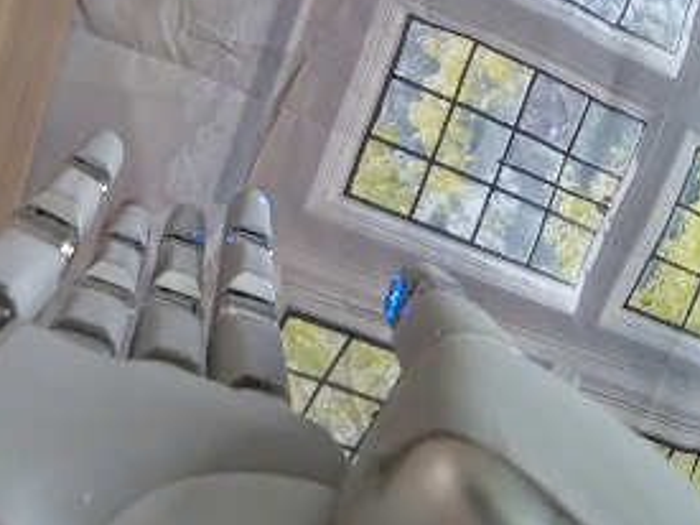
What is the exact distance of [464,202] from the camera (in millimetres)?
592

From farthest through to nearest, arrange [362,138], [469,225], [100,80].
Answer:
1. [469,225]
2. [362,138]
3. [100,80]

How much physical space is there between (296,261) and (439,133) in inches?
6.88

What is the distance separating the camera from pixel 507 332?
0.64 metres

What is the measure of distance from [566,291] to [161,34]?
1.544 feet

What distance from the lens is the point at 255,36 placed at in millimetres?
505

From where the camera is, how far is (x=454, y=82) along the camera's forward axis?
1.861ft

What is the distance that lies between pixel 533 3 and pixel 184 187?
364 millimetres

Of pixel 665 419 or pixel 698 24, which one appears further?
pixel 665 419

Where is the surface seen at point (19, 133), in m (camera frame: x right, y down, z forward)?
(-0.257, -0.093, 0.392)

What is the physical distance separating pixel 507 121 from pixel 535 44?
7.0 centimetres

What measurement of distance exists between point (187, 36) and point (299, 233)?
0.650 ft

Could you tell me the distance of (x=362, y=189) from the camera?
55.6 cm

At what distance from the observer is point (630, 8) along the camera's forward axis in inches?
24.45

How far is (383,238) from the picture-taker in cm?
57.1

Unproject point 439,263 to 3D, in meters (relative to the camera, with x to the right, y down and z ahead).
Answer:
(0.079, 0.000, 0.595)

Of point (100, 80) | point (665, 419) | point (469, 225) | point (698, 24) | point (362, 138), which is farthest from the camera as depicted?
point (665, 419)

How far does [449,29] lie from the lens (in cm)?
55.7

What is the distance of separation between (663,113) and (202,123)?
1.517 ft

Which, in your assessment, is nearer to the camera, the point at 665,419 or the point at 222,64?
the point at 222,64

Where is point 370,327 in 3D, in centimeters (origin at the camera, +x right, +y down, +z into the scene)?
(1.4, 5.8, 58.4)

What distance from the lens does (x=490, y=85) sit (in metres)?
0.58

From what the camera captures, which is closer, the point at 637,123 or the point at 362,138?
the point at 362,138
